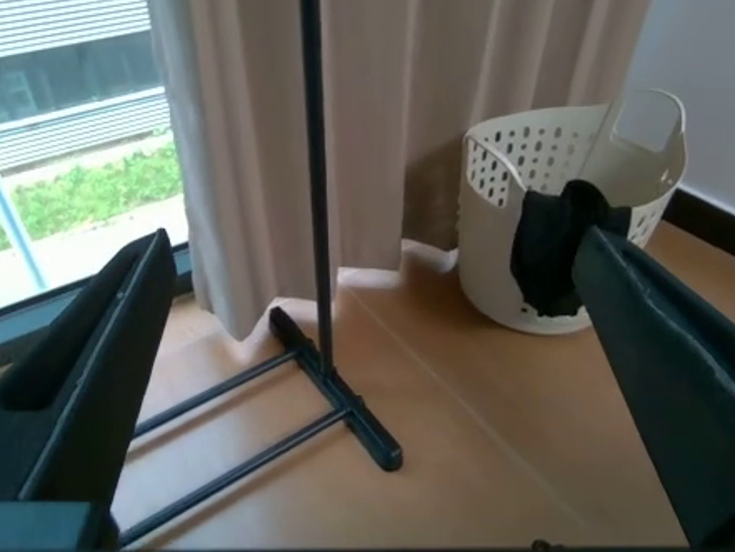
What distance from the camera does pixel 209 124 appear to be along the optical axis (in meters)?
0.774

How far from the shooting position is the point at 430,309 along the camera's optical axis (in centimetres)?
116.7

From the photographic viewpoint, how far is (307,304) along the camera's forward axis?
114.6 centimetres

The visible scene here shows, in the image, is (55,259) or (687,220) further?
(687,220)

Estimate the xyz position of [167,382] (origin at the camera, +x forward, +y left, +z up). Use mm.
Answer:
(989, 373, -197)

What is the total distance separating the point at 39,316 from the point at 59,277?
0.293 feet

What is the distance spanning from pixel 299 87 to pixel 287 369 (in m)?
0.508

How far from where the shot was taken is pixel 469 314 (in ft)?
3.809

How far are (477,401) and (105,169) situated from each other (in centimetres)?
82.1

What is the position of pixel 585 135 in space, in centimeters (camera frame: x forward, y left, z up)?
(117.5, -45.9, 29.8)

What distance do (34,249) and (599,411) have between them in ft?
3.586

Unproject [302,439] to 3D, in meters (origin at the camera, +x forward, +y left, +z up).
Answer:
(0.897, 0.110, -0.269)

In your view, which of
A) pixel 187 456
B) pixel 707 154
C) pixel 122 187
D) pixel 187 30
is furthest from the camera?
pixel 707 154

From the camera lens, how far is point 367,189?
3.528 ft

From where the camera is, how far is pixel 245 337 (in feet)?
3.402

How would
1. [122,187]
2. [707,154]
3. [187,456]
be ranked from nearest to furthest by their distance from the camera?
1. [187,456]
2. [122,187]
3. [707,154]

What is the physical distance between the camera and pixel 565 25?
116.5 centimetres

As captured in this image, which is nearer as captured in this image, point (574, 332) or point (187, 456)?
point (187, 456)

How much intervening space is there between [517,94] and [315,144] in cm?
61.6

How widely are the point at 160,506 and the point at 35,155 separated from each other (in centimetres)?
64.4

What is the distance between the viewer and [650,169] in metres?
1.092

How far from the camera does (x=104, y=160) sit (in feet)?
3.303

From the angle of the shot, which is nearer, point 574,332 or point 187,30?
point 187,30
